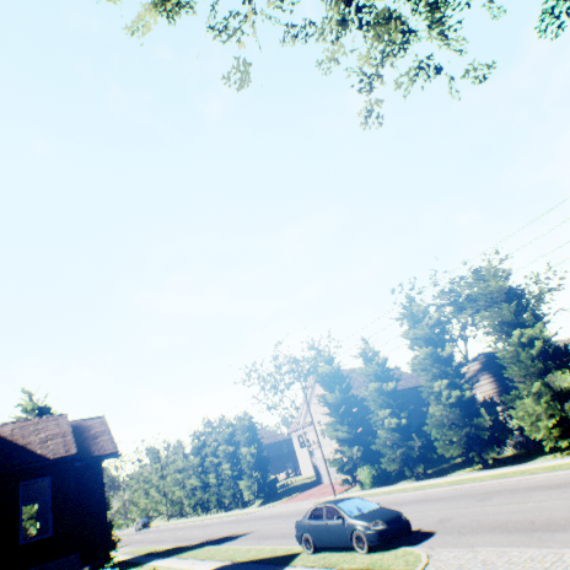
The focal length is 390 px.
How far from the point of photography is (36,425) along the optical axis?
17.0 meters

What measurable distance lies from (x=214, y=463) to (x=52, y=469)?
43690 mm

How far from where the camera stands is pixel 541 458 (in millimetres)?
22207

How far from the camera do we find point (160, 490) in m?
73.7

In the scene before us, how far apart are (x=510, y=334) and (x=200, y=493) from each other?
164 feet

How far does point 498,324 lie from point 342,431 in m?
16.2

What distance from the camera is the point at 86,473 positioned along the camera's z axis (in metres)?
15.9

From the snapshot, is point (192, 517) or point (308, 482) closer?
point (308, 482)

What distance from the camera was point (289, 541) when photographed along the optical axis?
19467mm

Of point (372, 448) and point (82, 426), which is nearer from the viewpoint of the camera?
point (82, 426)

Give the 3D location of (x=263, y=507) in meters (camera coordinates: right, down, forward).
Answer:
(-2.32, 23.20, 40.46)

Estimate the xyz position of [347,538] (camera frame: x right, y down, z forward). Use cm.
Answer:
(211, 878, 1359)

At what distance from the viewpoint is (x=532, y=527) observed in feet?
36.7

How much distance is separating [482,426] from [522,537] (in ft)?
48.0

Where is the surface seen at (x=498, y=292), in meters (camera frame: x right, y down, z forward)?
(12.28, 0.50, 23.37)

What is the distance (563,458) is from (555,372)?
4.13m

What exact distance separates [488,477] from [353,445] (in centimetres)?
1424

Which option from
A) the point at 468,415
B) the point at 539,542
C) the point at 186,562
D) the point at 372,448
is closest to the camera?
the point at 539,542

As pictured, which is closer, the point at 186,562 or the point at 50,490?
the point at 50,490

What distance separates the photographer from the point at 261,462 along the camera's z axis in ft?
153

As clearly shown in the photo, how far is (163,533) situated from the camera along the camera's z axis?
151ft

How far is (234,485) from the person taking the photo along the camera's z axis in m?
50.4

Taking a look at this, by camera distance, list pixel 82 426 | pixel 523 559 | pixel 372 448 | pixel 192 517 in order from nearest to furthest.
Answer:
pixel 523 559 < pixel 82 426 < pixel 372 448 < pixel 192 517
